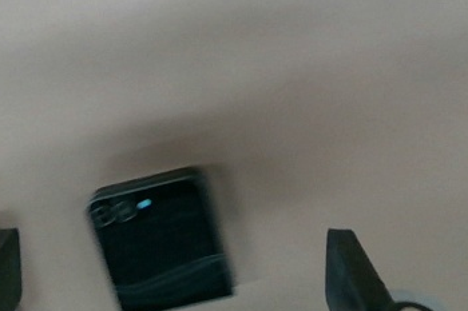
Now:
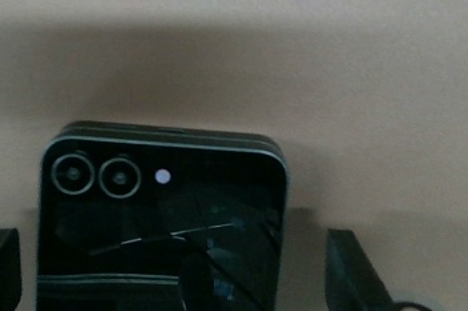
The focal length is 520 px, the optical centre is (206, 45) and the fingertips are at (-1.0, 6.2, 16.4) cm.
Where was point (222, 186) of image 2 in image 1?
[173, 199]
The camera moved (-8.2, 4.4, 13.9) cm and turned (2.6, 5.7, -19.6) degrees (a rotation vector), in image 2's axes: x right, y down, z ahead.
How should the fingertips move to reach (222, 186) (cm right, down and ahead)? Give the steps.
Match in image 1: (173, 199)
Lens distortion: small
With the camera's turn undone = (173, 199) rotated by (-2.6, -5.7, 19.6) degrees = (65, 198)
Shift in x = 65 - 222 = -157 px
Pixels from centre = 65 - 206 = -141 px
Depth = (focal length * move right - pixels from centre * move ahead) / shift = (520 * (-8.2) - (-141) * 13.9) / (-157) = (-4264 - (-1959.9)) / (-157) = -2304.1 / (-157) = 14.7 cm
Right of the camera = (x - centre x) * depth / focal length = (222 - 206) * 14.7 / 520 = 0.5 cm
Down from the camera = (y - centre y) * depth / focal length = (186 - 45) * 14.7 / 520 = 4.0 cm
From the fingertips = (right, down, depth) - fingertips = (0.5, 4.0, 14.7) - (-1.0, 6.2, 16.4) = (1.5, -2.2, -1.7) cm
Is that point where the fingertips would close? no
